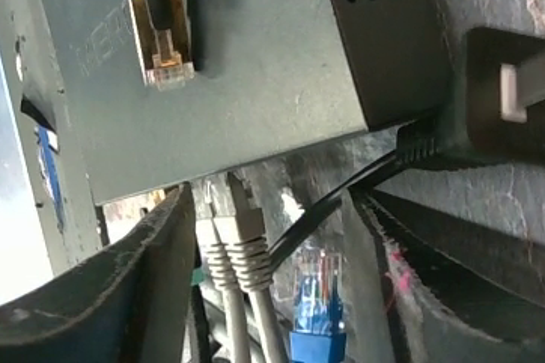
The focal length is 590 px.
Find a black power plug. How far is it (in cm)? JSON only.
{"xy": [536, 101], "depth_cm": 8.7}
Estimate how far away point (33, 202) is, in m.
0.408
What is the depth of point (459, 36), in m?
0.117
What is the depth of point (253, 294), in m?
0.155
